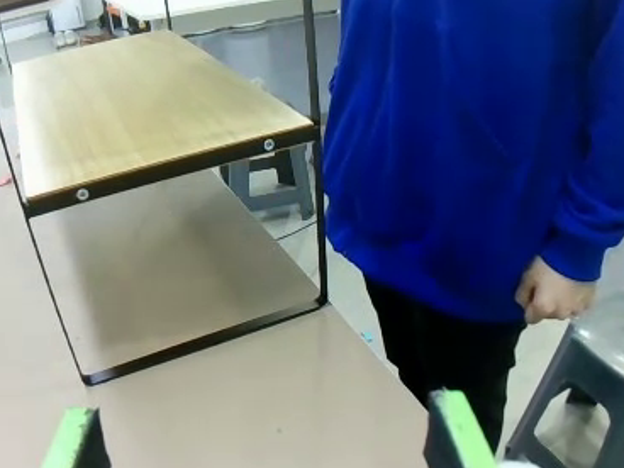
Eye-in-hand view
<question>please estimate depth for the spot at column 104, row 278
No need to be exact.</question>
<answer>21 inches</answer>
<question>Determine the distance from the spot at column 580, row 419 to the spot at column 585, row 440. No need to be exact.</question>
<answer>2 inches</answer>
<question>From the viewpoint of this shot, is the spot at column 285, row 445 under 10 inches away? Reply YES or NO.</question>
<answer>NO</answer>
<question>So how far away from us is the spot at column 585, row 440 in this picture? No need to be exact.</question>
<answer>48 inches</answer>
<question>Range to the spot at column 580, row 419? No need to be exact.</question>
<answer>50 inches</answer>
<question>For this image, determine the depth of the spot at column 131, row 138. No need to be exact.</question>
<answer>16 inches</answer>
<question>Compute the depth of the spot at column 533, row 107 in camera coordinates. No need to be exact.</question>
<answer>20 inches</answer>
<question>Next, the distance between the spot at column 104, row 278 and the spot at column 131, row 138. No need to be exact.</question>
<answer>7 inches</answer>
